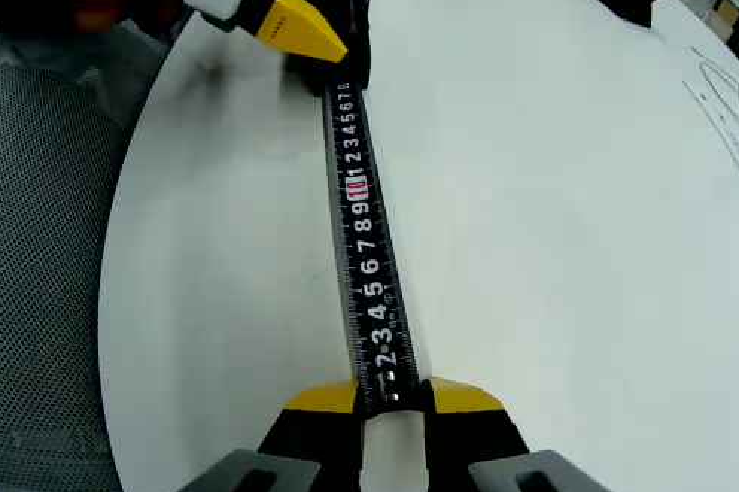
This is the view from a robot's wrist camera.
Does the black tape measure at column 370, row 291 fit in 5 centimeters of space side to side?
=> yes
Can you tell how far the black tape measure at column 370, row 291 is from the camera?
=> 0.130 meters
